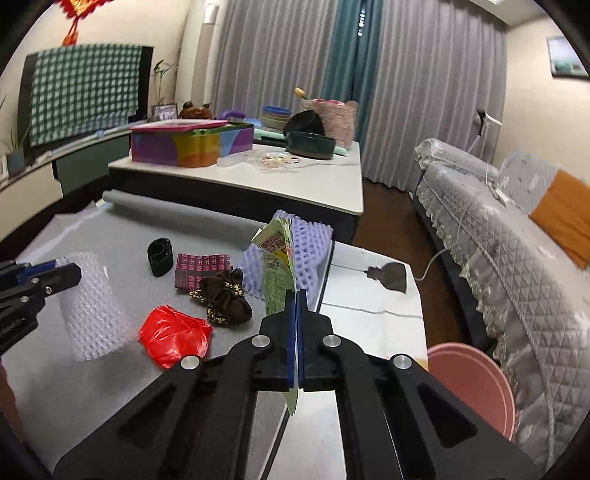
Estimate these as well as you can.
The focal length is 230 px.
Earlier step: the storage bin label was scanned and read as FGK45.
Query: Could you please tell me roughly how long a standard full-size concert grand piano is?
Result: About 2.7 metres
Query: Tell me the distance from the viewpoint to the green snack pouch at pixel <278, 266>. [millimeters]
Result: 130
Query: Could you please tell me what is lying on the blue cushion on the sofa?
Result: The cushion on the sofa is orange, not blue.
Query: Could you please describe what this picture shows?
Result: A black gripper holds a thin green packet over a table with assorted small items, in a living room with a sofa, grey curtains and a cloth-covered screen.
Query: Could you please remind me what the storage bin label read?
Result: The storage bin label read FGK45.
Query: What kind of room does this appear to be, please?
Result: A living room
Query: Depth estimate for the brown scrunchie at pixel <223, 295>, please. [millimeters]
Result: 230
